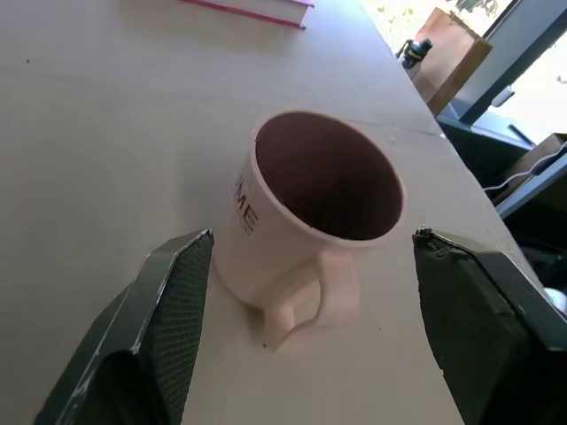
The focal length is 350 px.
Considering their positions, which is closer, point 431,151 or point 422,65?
point 431,151

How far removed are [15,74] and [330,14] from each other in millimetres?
449

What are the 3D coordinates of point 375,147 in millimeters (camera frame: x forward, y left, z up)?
(188, -51, 35)

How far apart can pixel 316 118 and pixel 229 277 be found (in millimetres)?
102

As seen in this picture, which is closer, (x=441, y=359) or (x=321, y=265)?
(x=441, y=359)

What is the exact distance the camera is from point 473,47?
923 mm

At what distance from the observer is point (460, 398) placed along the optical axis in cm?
7.4

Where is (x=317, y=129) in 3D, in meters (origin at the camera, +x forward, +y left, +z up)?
(0.195, -0.020, 0.046)

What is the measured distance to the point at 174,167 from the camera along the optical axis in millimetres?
249

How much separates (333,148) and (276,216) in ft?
0.23

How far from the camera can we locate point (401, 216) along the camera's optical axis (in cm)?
15.6

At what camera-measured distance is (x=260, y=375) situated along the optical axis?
188 mm

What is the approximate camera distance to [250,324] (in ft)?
0.66

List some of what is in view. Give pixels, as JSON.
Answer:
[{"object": "empty mug", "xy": [311, 212]}]

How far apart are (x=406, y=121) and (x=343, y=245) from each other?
13.45 inches

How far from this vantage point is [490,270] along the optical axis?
0.223ft

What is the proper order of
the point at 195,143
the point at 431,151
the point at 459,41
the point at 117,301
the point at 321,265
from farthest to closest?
1. the point at 459,41
2. the point at 431,151
3. the point at 195,143
4. the point at 321,265
5. the point at 117,301

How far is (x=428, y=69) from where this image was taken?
1.00 metres
